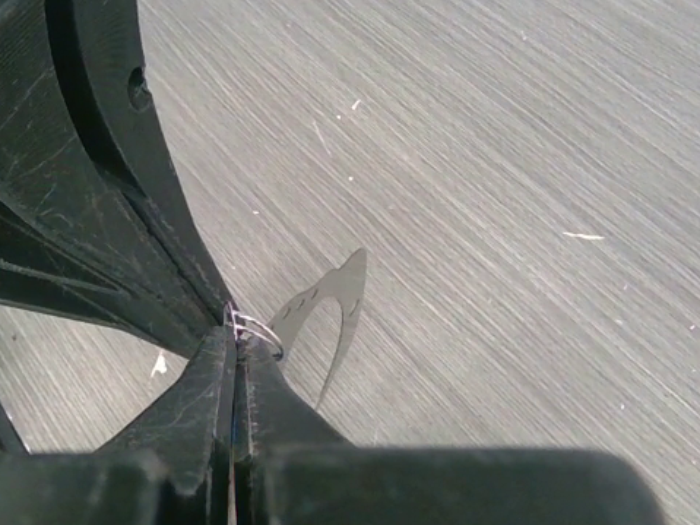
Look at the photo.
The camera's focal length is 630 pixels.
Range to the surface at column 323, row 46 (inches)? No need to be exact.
It's roughly 21 inches from the lens.
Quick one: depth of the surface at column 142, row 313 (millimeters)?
159 millimeters from the camera.
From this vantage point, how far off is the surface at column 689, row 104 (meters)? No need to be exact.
Its depth is about 0.50 meters.
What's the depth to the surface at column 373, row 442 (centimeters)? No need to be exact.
The surface at column 373, row 442 sits about 38 centimeters away.
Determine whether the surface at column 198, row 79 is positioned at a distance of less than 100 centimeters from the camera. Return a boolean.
true
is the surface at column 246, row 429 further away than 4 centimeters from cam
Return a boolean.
true
